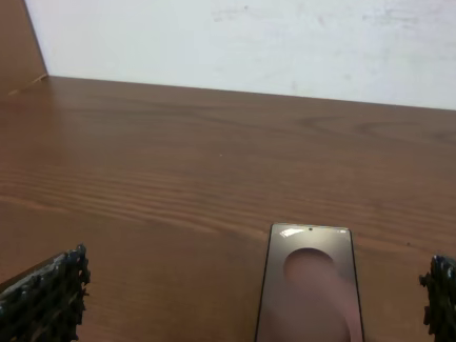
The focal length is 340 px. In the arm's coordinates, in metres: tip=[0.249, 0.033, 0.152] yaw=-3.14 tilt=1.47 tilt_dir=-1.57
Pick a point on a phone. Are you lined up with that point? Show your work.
Phone: pixel (309, 306)
Going straight down, the gripper lands: below the image
Gap right in the image ≈ 0.040 m
Gap up in the image ≈ 0.103 m
Image right, in the arm's axes = (cos(yaw), sin(yaw)) = (cos(-3.14), sin(-3.14)) = (-1.000, -0.002)
Image up, in the arm's axes = (-sin(yaw), cos(yaw)) = (0.002, -1.000)
Move = gap right * image right + gap up * image up = 0.040 * (-1.000, -0.002) + 0.103 * (0.002, -1.000) = (-0.040, -0.103) m
New position = tip + move = (0.249, 0.033) + (-0.040, -0.103) = (0.209, -0.070) m
Distance to move = sqrt((-0.040)^2 + (-0.103)^2) = 0.110 m
Lined up (within 0.02 m)? 0.110 >= 0.02, so no
